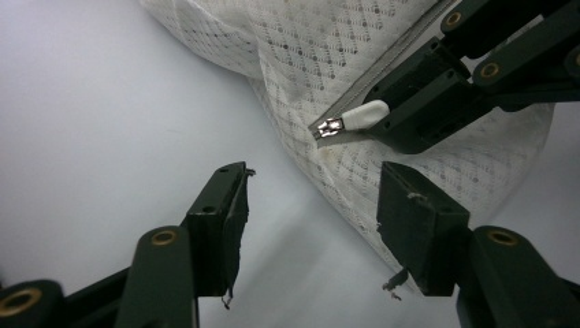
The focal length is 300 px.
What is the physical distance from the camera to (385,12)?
12.8 cm

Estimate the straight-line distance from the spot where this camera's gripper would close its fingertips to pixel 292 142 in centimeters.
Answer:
3.4

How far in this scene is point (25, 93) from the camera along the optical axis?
0.183m

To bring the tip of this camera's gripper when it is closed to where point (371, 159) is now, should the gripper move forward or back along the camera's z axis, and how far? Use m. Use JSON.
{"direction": "forward", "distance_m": 0.026}

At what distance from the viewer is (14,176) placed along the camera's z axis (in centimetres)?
15.5

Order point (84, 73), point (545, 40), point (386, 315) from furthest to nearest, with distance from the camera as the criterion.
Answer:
point (84, 73) → point (386, 315) → point (545, 40)

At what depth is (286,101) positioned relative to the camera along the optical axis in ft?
0.446

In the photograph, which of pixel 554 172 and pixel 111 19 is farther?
pixel 111 19

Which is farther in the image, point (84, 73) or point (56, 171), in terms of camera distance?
point (84, 73)

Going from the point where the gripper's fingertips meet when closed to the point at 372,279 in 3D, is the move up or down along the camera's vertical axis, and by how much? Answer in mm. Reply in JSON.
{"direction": "down", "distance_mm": 43}

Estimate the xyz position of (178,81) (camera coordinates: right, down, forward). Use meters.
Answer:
(-0.071, -0.053, 0.189)

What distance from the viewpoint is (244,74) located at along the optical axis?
0.173 meters

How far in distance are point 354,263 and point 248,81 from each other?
125 millimetres

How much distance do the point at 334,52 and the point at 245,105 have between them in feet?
0.220

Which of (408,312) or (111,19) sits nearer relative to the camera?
(408,312)

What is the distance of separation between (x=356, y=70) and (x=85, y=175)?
0.486 feet

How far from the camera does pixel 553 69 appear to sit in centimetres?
8.2

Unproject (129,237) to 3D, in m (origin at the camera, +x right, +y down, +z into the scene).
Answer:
(-0.076, 0.034, 0.140)

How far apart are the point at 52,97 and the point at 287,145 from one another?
153 mm

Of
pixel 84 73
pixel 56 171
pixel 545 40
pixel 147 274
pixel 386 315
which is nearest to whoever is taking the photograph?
pixel 147 274

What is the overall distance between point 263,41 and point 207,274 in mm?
104

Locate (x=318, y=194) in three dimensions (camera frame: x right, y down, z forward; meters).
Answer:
(0.014, 0.015, 0.151)

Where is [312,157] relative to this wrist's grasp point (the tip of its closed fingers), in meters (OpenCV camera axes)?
(0.001, -0.010, 0.021)

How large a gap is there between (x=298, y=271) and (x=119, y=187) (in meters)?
0.100

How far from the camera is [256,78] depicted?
173 mm

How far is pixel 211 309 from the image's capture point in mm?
125

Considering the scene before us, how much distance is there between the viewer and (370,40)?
13.2cm
